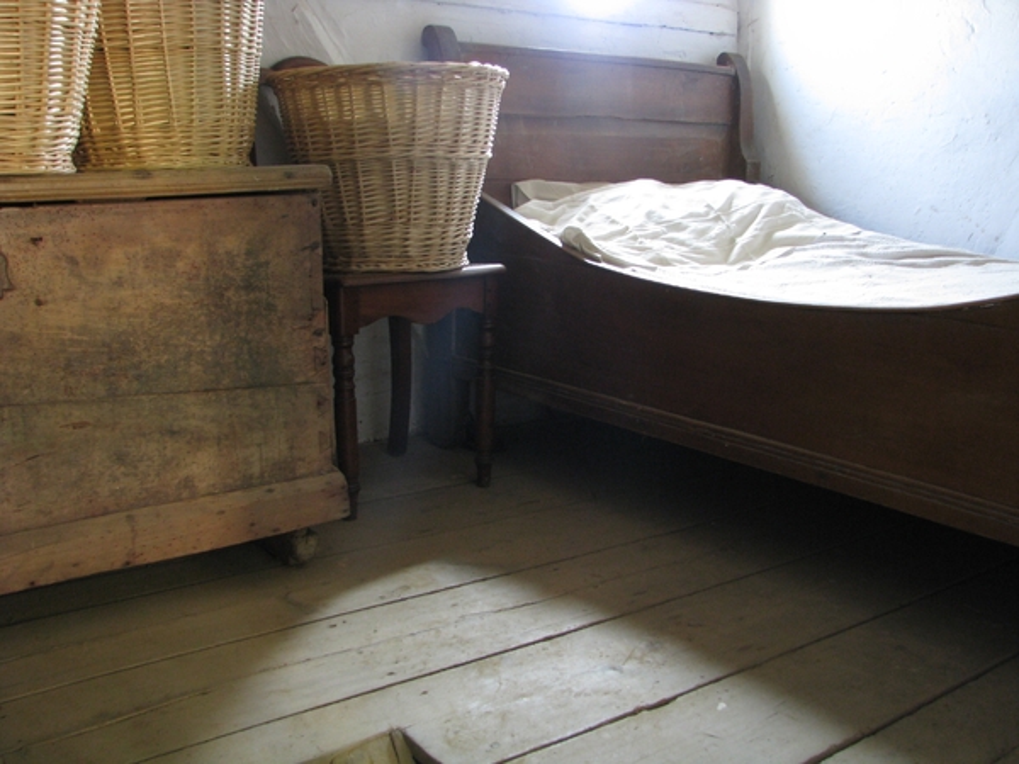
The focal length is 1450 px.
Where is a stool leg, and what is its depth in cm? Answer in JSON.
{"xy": [484, 403], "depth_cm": 321.0}
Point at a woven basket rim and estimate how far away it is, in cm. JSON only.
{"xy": [386, 70], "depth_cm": 280.0}
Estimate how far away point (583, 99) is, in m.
3.679
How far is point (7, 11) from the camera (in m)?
2.336
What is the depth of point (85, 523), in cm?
257.0
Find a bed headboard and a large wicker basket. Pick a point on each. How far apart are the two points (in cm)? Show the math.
Bed headboard: at (612, 114), depth ≈ 374.3 cm
Large wicker basket: at (394, 157), depth ≈ 288.3 cm
Difference across the image ≈ 54.9 cm
Depth difference = 374.3 - 288.3 = 86.0 cm
Total distance = √(difference across the image² + depth difference²) = √(54.9² + 86.0²) = 102.0 cm
